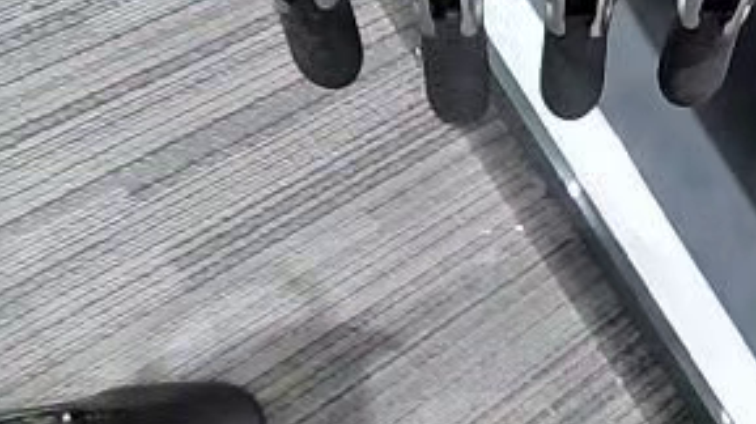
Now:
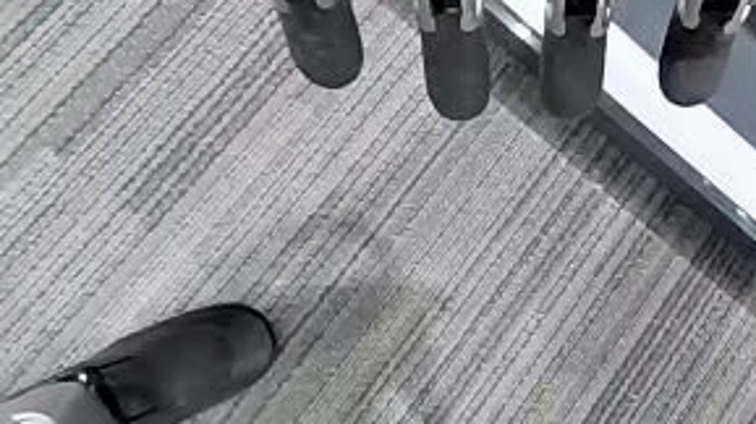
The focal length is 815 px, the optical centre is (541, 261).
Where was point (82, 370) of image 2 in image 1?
[68, 410]
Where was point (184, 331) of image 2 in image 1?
[182, 401]
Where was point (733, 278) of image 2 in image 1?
out of view
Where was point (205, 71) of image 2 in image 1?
[291, 163]
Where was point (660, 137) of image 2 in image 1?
[696, 359]
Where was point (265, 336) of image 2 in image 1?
out of view
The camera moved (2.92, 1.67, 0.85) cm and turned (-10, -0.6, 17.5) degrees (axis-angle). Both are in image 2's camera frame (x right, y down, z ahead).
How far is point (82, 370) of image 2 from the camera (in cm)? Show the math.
Match in image 1: (68, 410)
Lens distortion: small
With the camera's turn undone = (68, 410) rotated by (10, 0.6, -17.5) degrees = (136, 396)
Parallax in x = 136 − 82 = 54 px
Pixels from centre = 136 − 541 = -405 px
Depth = (focal length × move right − pixels from centre × move ahead) / parallax = (815 × 2.92 − (-405) × 0.85) / 54 = (2379.8 − (-344.25)) / 54 = 2724.05 / 54 = 50.4 cm
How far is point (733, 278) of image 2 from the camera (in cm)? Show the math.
Match in image 1: out of view, so can't triangulate
Depth by eye ≈ 61.2 cm
